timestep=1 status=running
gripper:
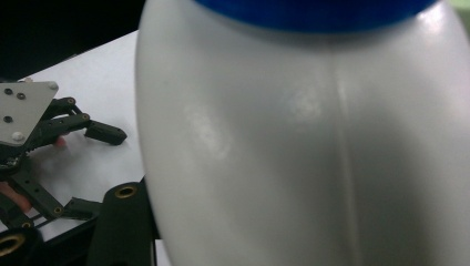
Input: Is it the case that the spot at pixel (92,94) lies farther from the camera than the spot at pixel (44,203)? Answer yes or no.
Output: yes
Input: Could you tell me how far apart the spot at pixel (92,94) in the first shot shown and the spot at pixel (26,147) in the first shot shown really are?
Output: approx. 0.160 m
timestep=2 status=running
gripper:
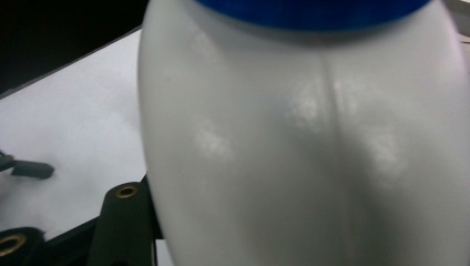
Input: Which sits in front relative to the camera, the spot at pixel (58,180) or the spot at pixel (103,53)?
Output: the spot at pixel (58,180)
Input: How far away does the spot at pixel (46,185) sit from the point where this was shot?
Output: approx. 0.316 m
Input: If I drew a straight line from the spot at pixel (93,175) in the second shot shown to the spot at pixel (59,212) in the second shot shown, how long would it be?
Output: approx. 0.056 m
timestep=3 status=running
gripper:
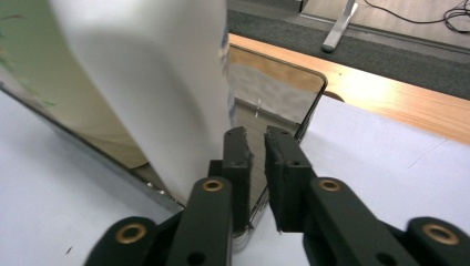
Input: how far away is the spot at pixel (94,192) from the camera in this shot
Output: approx. 0.237 m
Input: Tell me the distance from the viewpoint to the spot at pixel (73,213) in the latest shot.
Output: approx. 0.226 m
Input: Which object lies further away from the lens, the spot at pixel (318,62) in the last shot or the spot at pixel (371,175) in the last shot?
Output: the spot at pixel (318,62) in the last shot
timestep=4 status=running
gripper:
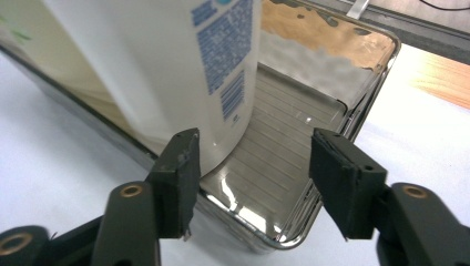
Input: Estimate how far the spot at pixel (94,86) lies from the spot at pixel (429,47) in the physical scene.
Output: approx. 1.506 m
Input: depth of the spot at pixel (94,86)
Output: approx. 0.137 m
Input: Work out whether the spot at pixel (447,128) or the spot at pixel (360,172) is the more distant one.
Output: the spot at pixel (447,128)
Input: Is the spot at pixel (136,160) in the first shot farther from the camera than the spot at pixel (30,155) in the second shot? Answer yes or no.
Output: no
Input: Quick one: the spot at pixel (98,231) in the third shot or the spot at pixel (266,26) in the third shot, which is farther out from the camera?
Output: the spot at pixel (266,26) in the third shot
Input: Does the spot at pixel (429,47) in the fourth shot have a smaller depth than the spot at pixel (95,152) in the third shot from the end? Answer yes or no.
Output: no
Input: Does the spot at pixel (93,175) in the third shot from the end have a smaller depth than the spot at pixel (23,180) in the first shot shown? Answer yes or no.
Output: no
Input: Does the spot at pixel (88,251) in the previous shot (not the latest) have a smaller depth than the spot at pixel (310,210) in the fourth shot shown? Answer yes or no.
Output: no
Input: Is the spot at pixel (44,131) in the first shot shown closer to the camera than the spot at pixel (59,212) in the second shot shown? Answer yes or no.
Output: yes
